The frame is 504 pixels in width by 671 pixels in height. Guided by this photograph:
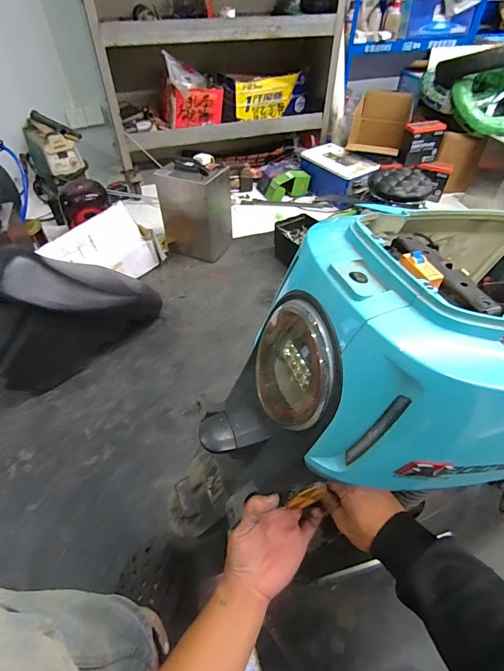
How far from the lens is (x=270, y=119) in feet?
6.258

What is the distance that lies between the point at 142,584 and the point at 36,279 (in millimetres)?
732

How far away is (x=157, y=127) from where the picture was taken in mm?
1707

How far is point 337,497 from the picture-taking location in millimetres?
471

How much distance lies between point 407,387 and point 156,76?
74.14 inches

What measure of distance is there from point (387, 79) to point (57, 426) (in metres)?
2.311

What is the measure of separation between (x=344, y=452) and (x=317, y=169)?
1.735m

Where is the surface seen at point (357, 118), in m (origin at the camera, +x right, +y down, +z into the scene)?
(0.585, -1.199, 2.084)

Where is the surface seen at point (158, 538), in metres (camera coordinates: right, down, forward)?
(-0.199, 0.437, 0.787)

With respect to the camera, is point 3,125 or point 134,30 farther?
point 3,125

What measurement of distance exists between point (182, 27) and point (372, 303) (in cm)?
172.3

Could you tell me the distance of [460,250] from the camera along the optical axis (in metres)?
0.670

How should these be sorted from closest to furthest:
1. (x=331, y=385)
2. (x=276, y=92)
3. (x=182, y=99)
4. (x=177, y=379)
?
(x=331, y=385) < (x=177, y=379) < (x=182, y=99) < (x=276, y=92)

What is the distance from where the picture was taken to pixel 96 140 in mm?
1941

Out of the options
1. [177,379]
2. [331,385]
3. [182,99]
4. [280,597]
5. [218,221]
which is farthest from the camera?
[182,99]

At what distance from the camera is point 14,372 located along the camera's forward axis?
1.014m

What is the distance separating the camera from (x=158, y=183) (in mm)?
1392

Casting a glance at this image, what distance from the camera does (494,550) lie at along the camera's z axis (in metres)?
0.878

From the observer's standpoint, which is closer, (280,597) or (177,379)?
(280,597)

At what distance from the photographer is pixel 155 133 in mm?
1724

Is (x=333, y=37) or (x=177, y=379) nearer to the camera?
(x=177, y=379)

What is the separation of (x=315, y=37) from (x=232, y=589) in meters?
2.071

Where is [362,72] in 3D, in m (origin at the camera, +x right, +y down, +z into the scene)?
(0.580, -1.370, 1.964)
